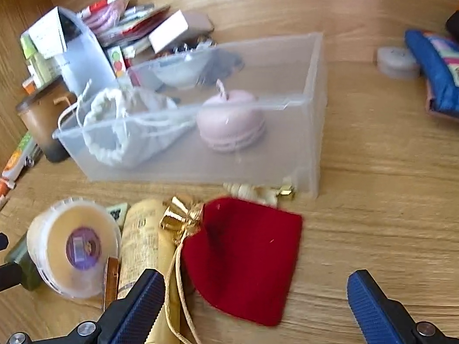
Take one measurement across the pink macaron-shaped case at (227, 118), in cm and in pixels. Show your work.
Physical span: about 4.1 cm
Edge pixels: (203, 103), (259, 139)
Span in pixels = sqrt((259 - 203)^2 + (139 - 103)^2) = 67 px
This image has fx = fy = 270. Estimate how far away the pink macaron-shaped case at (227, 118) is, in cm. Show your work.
Distance from the camera = focal length * physical span / span in pixels = 270 * 4.1 / 67 = 16.5 cm
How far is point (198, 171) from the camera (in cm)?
21.2
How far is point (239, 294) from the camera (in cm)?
14.6
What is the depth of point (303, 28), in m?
0.335
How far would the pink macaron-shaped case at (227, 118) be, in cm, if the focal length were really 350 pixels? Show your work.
Distance from the camera = focal length * physical span / span in pixels = 350 * 4.1 / 67 = 21.4 cm
